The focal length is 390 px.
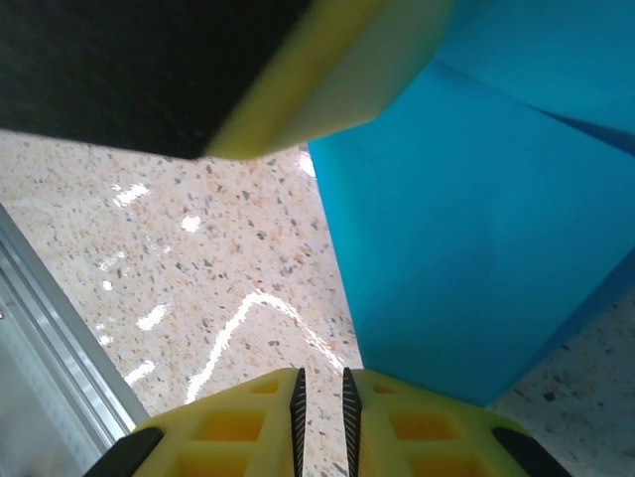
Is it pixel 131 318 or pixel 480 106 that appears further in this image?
pixel 131 318

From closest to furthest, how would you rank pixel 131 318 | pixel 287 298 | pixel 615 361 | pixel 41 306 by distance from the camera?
pixel 615 361, pixel 287 298, pixel 131 318, pixel 41 306

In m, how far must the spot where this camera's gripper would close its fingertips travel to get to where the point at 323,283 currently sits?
0.027

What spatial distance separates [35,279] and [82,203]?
0.364 ft

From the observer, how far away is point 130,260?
166 millimetres

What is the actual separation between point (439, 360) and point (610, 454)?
35 mm

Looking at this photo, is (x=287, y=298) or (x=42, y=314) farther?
(x=42, y=314)

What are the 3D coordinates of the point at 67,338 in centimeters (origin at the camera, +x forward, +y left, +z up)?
(24.1, 15.8, -6.0)

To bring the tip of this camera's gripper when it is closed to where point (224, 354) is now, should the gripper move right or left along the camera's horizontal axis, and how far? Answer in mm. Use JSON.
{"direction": "left", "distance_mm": 36}

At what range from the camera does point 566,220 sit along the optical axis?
0.219ft

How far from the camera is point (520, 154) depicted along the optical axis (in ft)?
0.224

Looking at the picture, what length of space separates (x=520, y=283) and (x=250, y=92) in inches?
2.47

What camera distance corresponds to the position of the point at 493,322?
0.078 meters

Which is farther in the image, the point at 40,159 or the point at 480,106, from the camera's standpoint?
the point at 40,159

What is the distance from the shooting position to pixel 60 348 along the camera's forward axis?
0.255 meters

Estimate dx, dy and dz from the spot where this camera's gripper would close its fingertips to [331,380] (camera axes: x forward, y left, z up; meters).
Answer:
(0.021, -0.002, -0.006)

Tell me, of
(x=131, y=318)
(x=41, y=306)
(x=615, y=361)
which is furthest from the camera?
(x=41, y=306)

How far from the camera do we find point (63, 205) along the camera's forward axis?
0.191 metres

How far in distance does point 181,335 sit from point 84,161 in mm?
86

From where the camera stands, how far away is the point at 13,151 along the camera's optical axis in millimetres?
210

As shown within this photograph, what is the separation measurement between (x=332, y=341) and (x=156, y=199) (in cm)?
8.3

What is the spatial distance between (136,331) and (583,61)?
189mm

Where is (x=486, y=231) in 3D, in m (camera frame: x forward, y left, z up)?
(0.075, -0.032, 0.002)

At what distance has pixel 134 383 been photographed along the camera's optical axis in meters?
0.199

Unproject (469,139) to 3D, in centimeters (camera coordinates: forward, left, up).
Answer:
(7.3, -2.8, 1.9)

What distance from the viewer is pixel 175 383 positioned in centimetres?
17.3

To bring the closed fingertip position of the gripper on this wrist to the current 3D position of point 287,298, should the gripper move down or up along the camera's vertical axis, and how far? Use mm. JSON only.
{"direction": "up", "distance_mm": 18}
